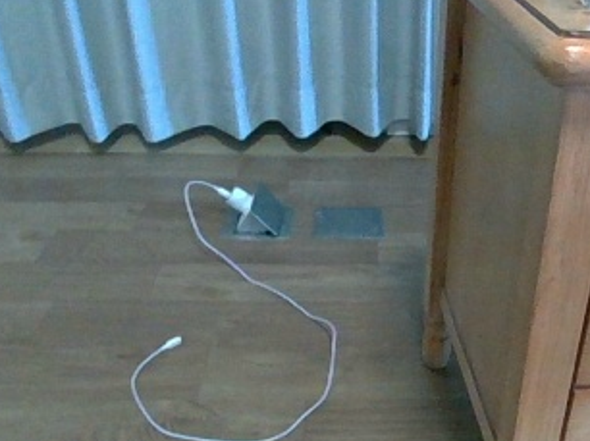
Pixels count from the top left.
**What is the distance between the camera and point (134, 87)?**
1.68 m

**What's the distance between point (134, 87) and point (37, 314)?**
0.66 m

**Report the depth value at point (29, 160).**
1.71 m

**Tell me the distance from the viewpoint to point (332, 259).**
1.27 m

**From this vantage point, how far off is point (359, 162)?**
1.64 m

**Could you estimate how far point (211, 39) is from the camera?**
1.64 m

